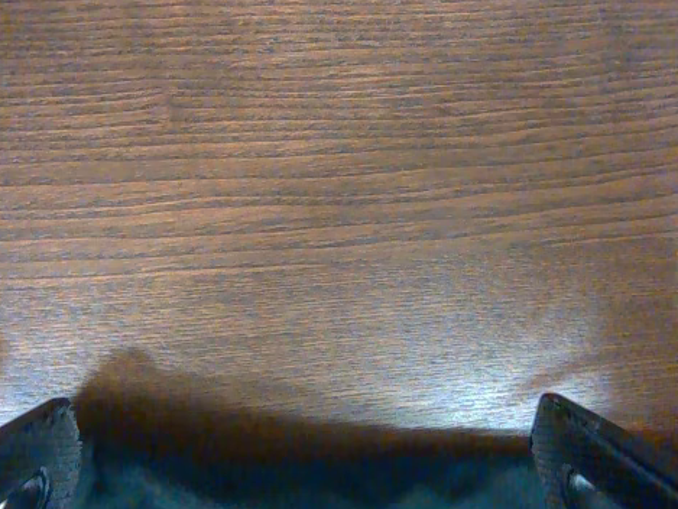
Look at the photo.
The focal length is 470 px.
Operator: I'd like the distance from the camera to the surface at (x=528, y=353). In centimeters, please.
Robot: ~19.3 cm
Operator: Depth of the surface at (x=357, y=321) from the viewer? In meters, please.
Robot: ~0.178 m
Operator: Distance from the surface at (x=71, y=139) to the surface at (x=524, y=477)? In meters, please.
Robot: ~0.218 m
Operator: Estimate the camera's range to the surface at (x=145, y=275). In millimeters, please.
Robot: ~161 mm
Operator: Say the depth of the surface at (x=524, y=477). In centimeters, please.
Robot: ~20.2 cm
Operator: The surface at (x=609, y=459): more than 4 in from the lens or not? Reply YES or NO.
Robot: NO
